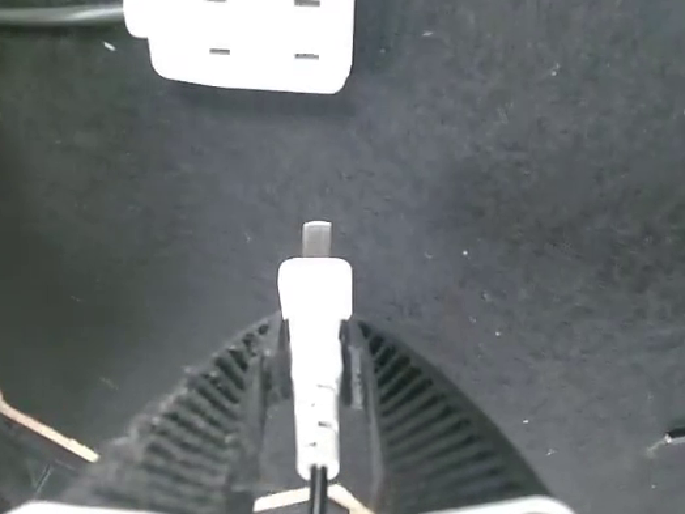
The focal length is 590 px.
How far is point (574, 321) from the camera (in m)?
0.194
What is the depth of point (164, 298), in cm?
19.7
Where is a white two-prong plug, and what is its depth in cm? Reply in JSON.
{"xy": [313, 298], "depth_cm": 12.5}
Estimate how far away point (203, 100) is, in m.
0.165
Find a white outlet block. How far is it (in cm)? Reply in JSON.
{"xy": [245, 35], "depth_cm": 13.7}
